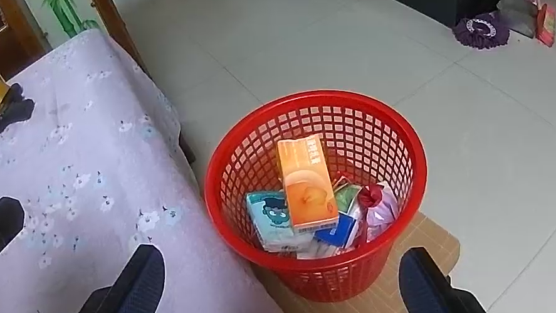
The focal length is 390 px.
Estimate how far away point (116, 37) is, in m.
1.072
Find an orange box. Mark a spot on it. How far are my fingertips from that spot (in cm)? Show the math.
Where the fingertips would meet: at (284, 254), depth ≈ 12.9 cm
Orange box: at (303, 160), depth ≈ 40.2 cm
Forward = object depth - fingertip depth = 40.2 - 12.9 = 27.3 cm
Right of the fingertips ≈ 2.3 cm
Down from the fingertips ≈ -2.4 cm
Straight-line distance = √(forward² + right² + down²) = √(27.3² + 2.3² + (-2.4)²) = 27.5 cm
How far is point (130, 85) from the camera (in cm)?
59.9
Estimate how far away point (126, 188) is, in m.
0.424
